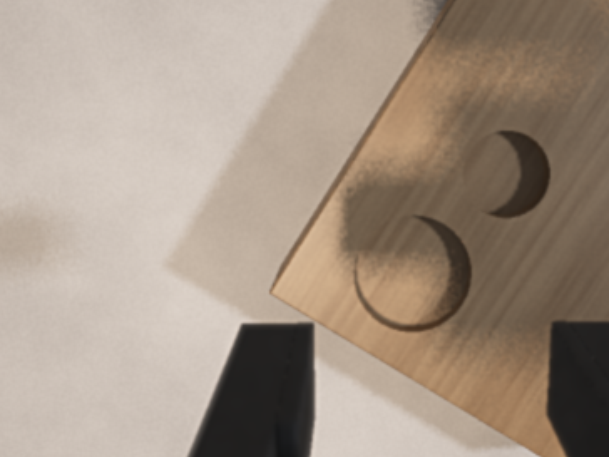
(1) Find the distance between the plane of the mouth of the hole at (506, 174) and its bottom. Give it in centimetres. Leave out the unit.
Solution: 0.6
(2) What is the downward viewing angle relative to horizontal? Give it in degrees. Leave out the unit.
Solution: 80
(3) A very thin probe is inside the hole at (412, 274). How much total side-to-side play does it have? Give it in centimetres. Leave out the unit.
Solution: 3.0
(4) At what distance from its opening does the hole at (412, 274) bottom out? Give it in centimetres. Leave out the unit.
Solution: 0.5
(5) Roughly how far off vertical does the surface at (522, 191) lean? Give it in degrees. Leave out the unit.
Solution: 90
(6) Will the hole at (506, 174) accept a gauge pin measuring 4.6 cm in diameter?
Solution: no
